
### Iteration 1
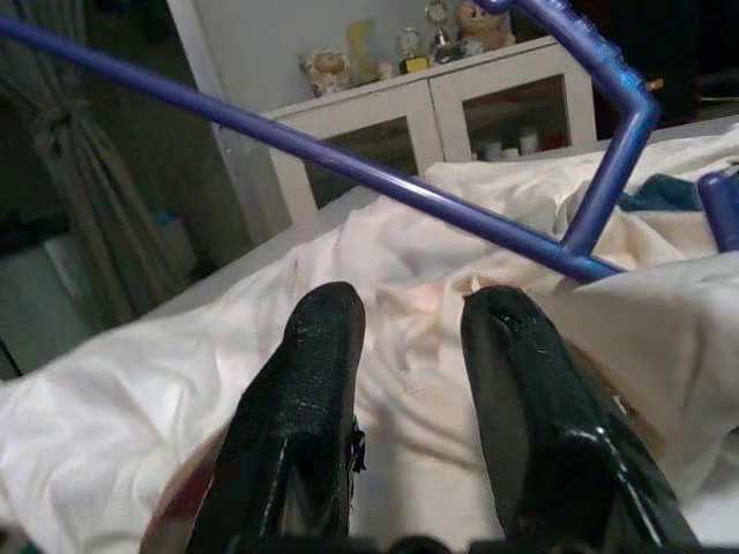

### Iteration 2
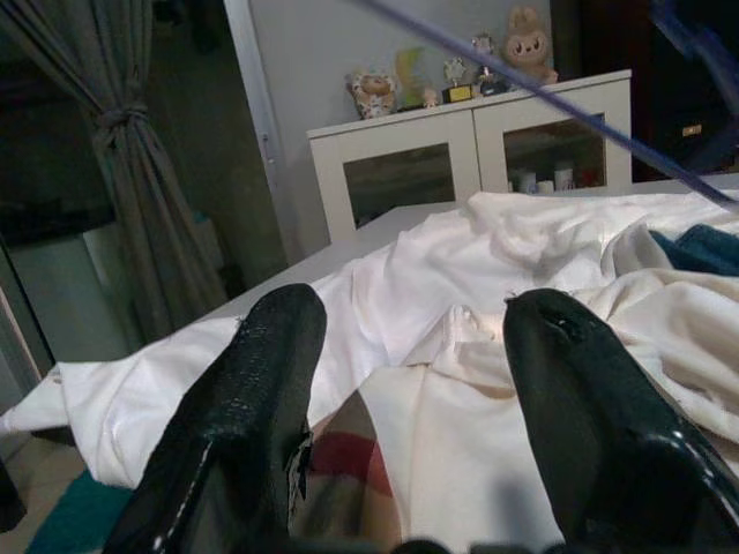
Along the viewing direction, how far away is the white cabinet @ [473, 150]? 105.1 cm
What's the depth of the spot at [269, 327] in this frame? 7.9 cm
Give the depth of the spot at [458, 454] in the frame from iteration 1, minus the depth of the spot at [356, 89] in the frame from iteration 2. -115.4 cm
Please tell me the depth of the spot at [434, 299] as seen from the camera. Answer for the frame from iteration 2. 41.1 cm
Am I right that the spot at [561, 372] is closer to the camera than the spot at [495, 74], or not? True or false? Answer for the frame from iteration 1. true
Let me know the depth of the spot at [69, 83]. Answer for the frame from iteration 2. 115.3 cm
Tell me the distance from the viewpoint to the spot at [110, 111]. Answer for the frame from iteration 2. 117.2 cm
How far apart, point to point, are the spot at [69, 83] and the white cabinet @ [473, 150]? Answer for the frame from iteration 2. 100.1 cm
